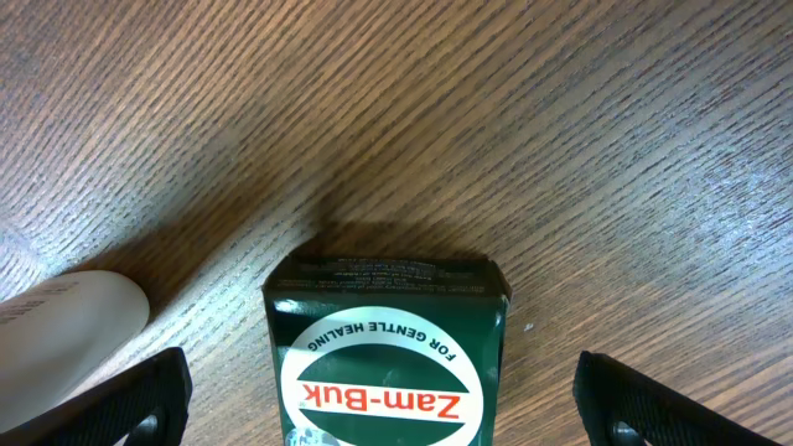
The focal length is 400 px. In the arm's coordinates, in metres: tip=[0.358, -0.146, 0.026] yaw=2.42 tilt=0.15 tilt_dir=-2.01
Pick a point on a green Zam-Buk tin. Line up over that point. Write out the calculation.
Green Zam-Buk tin: at (387, 326)
Spot straight below the gripper: (394, 342)
Gap right in the image: about -0.002 m
Gap up in the image: about 0.005 m
Image right, in the arm's axes = (cos(yaw), sin(yaw)) = (cos(2.42), sin(2.42)) = (-0.751, 0.661)
Image up, in the arm's axes = (-sin(yaw), cos(yaw)) = (-0.661, -0.751)
Move = gap right * image right + gap up * image up = -0.002 * (-0.751, 0.661) + 0.005 * (-0.661, -0.751) = (-0.002, -0.005) m
Goal = tip + move = (0.358, -0.146) + (-0.002, -0.005) = (0.356, -0.151) m
Length of the move = sqrt((-0.002)^2 + (-0.005)^2) = 0.005 m
Lined up before the move (within 0.02 m)? 0.005 < 0.02, so yes
